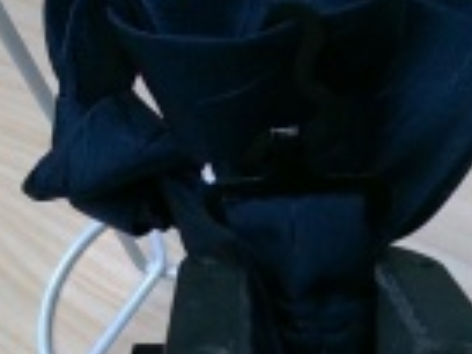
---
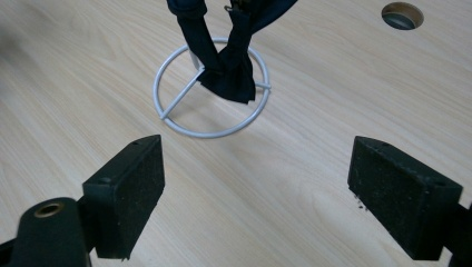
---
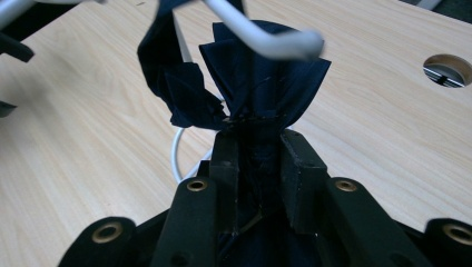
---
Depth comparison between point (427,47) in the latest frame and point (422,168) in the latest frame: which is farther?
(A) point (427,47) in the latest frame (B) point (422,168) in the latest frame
A
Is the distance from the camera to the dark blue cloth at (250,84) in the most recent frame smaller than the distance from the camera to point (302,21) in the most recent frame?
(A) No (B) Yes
B
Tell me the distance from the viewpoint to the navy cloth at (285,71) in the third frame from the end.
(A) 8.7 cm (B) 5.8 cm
A
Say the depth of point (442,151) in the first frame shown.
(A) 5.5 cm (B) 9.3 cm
B
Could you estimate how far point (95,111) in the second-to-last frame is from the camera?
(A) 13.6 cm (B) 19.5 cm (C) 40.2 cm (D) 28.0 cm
D
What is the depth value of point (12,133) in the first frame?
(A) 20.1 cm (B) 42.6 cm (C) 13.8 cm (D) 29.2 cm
B
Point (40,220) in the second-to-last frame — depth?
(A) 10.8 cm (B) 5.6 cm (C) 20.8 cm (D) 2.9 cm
B
